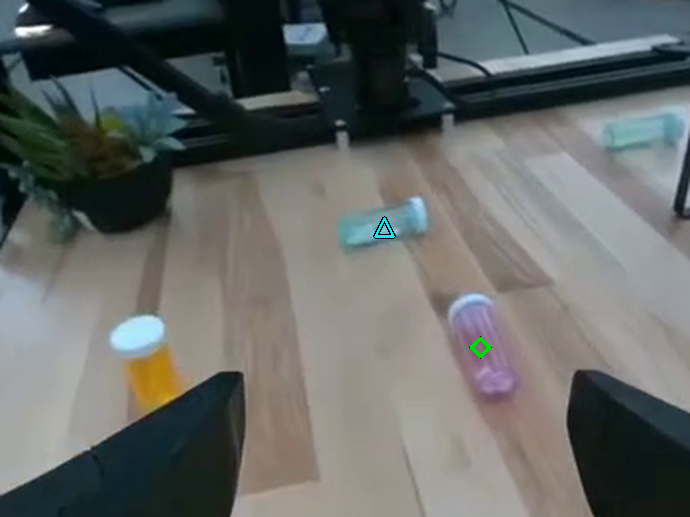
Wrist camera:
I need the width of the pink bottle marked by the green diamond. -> 0.028 m
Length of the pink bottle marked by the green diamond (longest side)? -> 0.063 m
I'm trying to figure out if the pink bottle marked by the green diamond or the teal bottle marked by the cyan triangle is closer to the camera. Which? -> the pink bottle
